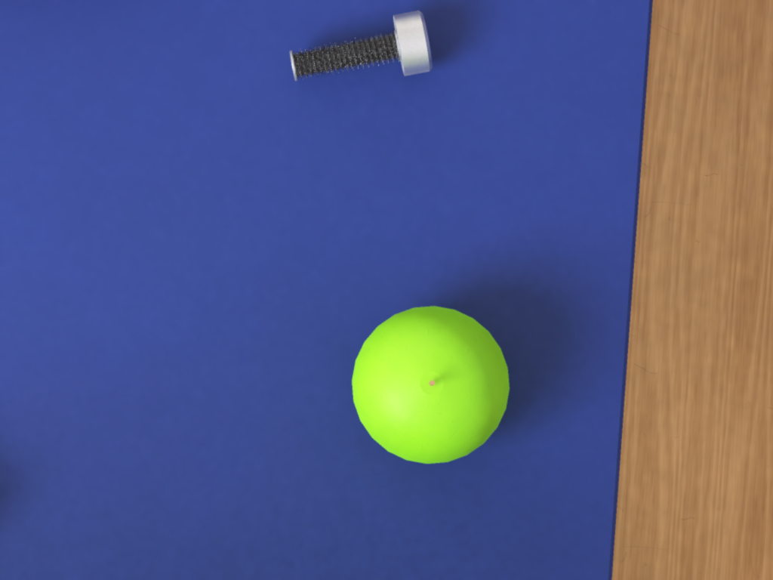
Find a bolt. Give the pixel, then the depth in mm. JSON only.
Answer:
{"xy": [397, 44], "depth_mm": 796}

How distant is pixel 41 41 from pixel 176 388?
0.189 metres

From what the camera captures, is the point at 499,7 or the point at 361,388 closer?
the point at 361,388

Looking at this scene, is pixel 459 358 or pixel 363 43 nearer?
pixel 459 358

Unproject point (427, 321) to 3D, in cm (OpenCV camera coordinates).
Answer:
(1.9, 1.5, 75.1)

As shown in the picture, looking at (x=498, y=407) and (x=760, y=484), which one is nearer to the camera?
(x=498, y=407)

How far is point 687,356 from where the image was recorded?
4.912 feet

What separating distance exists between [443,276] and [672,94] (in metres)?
0.766

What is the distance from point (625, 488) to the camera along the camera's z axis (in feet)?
4.883

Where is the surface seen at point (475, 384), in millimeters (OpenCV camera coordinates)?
(41, 43, 742)

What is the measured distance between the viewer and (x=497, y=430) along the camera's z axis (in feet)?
2.638

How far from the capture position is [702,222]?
4.943 ft

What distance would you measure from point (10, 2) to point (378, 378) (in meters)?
0.276

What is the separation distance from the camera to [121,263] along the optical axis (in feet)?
2.665

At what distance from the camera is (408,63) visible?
793 millimetres

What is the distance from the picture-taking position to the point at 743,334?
4.915 feet

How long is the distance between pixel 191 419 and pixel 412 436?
0.412ft

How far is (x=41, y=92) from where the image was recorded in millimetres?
819
